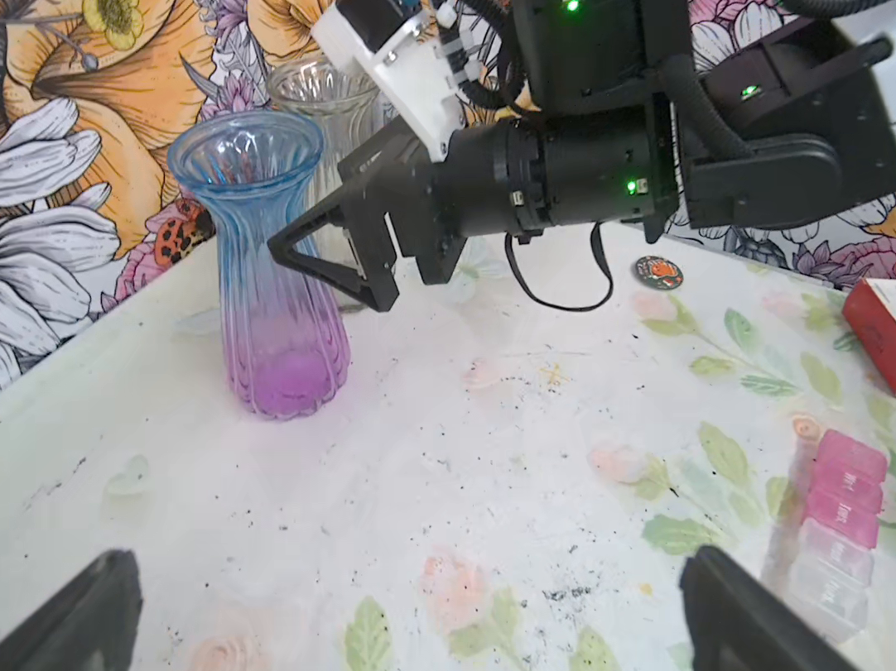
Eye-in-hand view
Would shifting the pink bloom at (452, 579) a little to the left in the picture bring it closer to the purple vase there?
yes
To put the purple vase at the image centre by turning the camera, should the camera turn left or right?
left
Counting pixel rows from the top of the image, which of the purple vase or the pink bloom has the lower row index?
the purple vase
